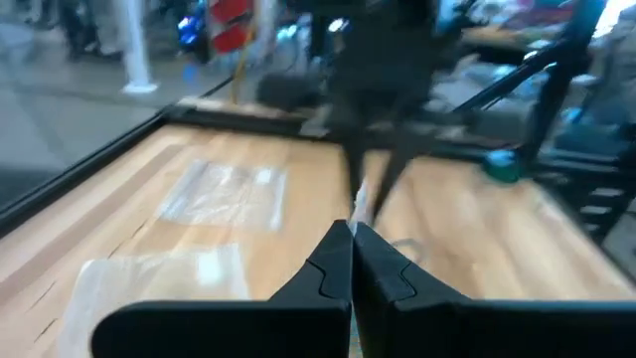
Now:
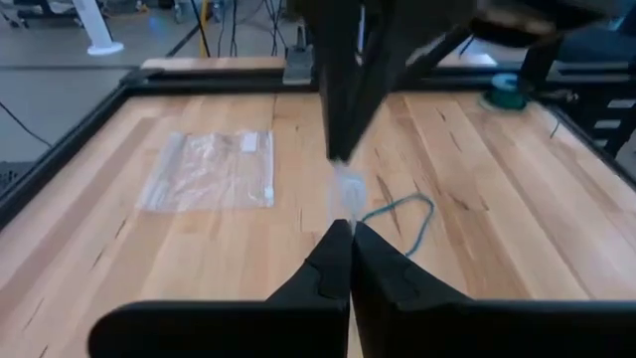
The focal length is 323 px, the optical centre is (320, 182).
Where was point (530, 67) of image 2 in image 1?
[527, 148]
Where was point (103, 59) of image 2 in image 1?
[138, 96]
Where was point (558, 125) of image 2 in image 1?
[547, 201]
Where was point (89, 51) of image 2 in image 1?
[126, 88]
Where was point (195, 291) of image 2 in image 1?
[195, 294]
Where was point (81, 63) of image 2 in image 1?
[118, 97]
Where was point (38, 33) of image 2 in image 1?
[86, 67]
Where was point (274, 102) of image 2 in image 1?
[290, 147]
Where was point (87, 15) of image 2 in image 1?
[133, 57]
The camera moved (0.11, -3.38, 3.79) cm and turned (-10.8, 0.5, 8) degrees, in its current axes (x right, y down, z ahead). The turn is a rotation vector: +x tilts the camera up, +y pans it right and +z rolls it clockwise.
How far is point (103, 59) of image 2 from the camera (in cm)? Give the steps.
Same point in image 1: (138, 96)
Lens distortion: small
Corrected for the turn = (138, 96) rotated by (10.8, -0.5, -8) degrees = (107, 55)
Shift in x = 107 - 103 = 4 px, too small to triangulate
Estimated depth ~ 270.4 cm
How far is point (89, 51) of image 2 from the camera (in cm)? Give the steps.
Same point in image 1: (126, 88)
Lens distortion: small
Corrected for the turn = (126, 88) rotated by (10.8, -0.5, -8) degrees = (92, 48)
Shift in x = 92 - 89 = 3 px, too small to triangulate
Estimated depth ~ 285.5 cm
